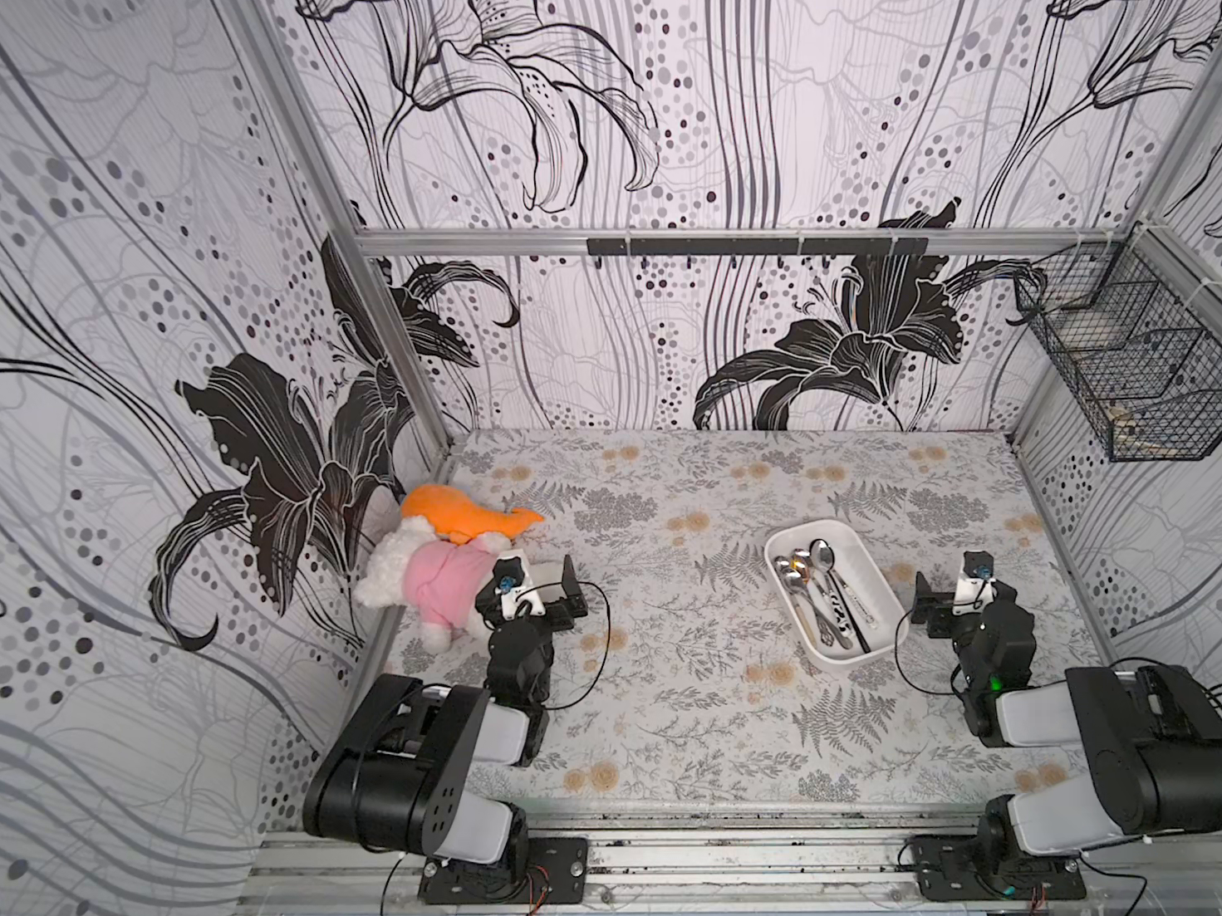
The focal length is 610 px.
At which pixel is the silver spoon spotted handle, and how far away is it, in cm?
(837, 612), 95.8 cm
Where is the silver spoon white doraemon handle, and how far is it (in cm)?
(789, 575), 99.9 cm
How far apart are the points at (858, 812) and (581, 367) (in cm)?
86.6
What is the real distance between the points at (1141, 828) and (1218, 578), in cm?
52.9
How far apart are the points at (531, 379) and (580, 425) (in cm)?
14.2
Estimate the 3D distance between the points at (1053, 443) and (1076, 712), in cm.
80.5
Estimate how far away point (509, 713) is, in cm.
63.7
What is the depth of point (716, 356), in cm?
113.7
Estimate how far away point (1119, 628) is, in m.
0.99
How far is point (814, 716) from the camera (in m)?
0.88
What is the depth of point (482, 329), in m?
1.08
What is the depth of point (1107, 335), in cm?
91.8
